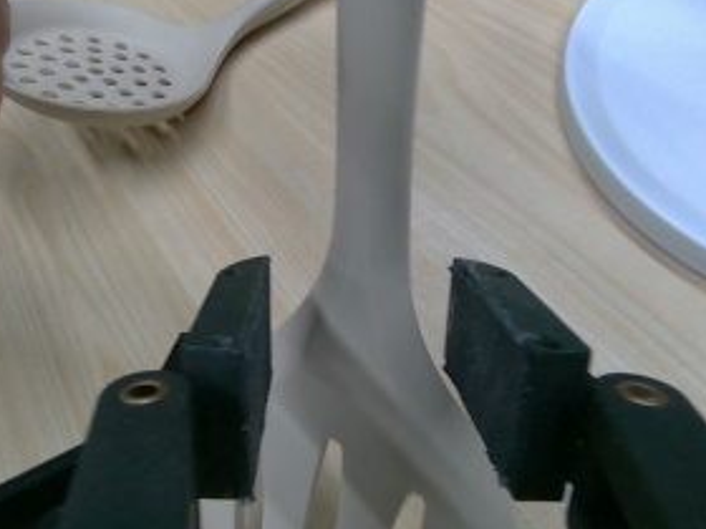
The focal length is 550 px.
At which pixel can you see a perforated skimmer spoon, and how far away, in m? Answer: x=109, y=71, 0.250 metres
